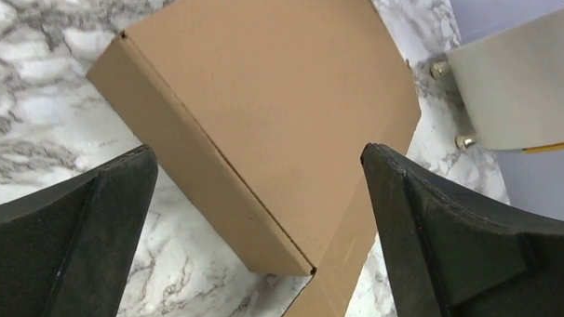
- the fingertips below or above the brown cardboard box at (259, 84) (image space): below
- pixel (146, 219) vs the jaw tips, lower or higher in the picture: lower
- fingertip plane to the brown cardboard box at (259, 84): 8 centimetres
